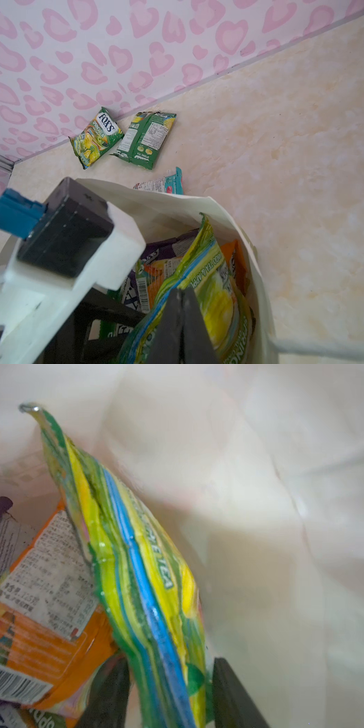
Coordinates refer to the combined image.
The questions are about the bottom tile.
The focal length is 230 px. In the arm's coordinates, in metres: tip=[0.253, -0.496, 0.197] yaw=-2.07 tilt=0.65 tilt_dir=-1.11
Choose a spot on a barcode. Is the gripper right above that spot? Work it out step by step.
Barcode: at (7, 682)
Spot straight below the gripper: (167, 673)
Gap right in the image ≈ -0.064 m
Gap up in the image ≈ -0.012 m
Image right, in the arm's axes = (cos(yaw), sin(yaw)) = (cos(-2.07), sin(-2.07)) = (-0.479, -0.878)
Image up, in the arm's axes = (-sin(yaw), cos(yaw)) = (0.878, -0.479)
Move = gap right * image right + gap up * image up = -0.064 * (-0.479, -0.878) + (-0.012) * (0.878, -0.479) = (0.020, 0.062) m
Goal = tip + move = (0.253, -0.496) + (0.020, 0.062) = (0.273, -0.434) m
Distance to move = sqrt(0.020^2 + 0.062^2) = 0.065 m
Lined up (within 0.02 m)? 0.065 >= 0.02, so no
